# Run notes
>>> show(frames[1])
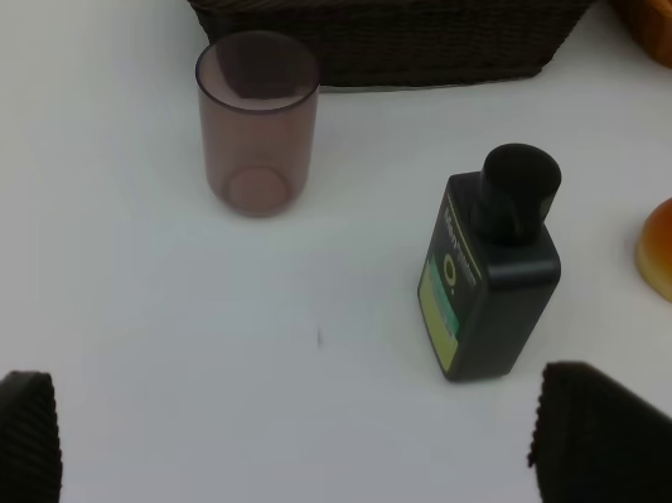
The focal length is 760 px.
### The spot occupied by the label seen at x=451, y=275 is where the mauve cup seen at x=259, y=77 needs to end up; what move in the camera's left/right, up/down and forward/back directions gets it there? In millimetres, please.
95 right; 107 down; 65 back

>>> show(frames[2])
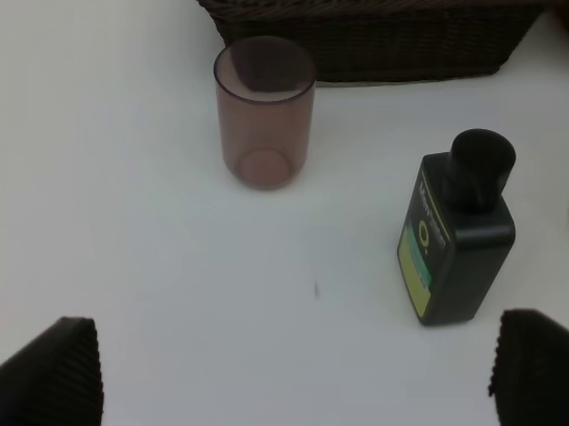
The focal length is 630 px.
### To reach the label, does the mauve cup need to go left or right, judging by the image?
right

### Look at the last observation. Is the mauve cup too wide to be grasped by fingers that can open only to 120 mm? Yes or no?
no

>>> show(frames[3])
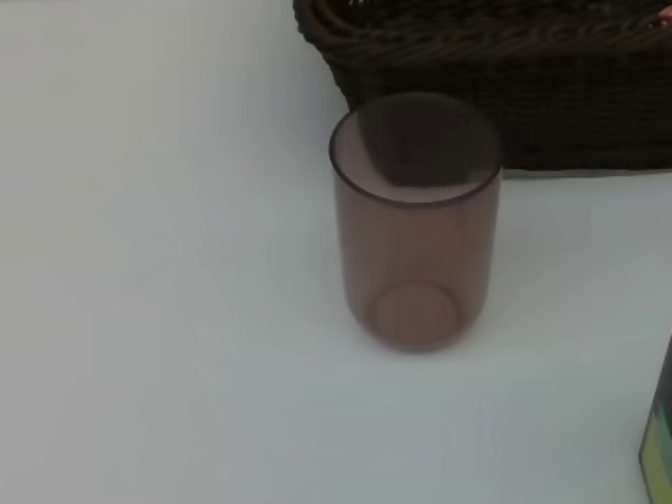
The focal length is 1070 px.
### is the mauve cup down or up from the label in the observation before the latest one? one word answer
up

